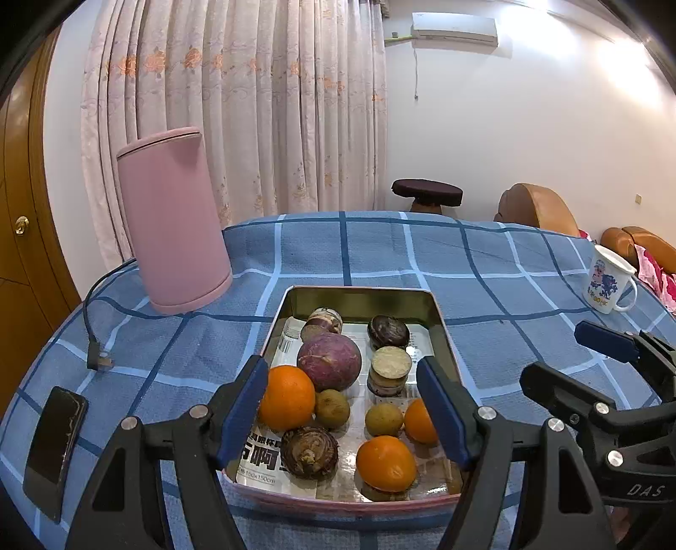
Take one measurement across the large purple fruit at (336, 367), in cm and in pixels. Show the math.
Actual size ≈ 4.6 cm
Edge pixels: (313, 337), (350, 385)
Apparent size = √((350 - 313)² + (385 - 337)²) = 61 px
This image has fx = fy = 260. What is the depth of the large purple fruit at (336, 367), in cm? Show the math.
Distance = focal length · actual size / apparent size = 260 · 4.6 / 61 = 19.6 cm
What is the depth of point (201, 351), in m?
0.24
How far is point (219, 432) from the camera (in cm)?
6.6
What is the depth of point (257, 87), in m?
0.92
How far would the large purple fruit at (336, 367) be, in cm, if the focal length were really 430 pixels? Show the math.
Distance = focal length · actual size / apparent size = 430 · 4.6 / 61 = 32.4 cm
